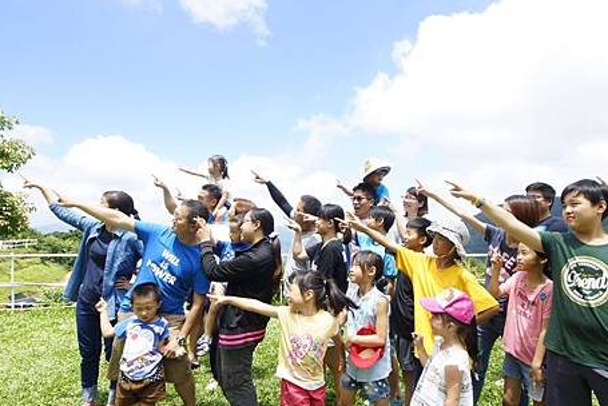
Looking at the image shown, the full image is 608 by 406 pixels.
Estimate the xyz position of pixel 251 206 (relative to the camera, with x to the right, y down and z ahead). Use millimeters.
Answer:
(-549, 37, 4996)

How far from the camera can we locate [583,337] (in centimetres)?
267

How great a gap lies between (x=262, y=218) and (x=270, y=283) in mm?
574

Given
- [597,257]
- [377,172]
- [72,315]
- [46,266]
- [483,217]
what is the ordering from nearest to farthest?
1. [597,257]
2. [483,217]
3. [377,172]
4. [72,315]
5. [46,266]

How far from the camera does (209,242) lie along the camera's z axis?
13.2 ft

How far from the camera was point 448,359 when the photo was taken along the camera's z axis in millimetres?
2918

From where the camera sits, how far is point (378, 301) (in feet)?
11.8

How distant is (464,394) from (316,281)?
4.12 ft

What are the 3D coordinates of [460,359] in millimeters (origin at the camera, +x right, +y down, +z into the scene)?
(1008, 1012, 2895)

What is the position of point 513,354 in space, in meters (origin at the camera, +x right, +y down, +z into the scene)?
(1.61, 1.16, 3.41)

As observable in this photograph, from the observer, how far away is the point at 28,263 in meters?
36.7

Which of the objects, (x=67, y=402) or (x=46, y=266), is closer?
(x=67, y=402)

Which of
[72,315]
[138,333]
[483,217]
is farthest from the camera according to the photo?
[72,315]

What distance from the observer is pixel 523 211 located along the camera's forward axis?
3.69m

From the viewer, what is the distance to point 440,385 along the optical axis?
2953mm

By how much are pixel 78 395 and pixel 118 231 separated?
218 cm

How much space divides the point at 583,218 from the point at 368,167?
3448 millimetres

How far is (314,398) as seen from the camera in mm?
3368

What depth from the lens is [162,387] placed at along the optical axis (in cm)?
399

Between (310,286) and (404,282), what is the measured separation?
1.04m

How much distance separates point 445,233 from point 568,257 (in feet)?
2.93

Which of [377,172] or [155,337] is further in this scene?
[377,172]

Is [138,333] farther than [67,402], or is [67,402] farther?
[67,402]
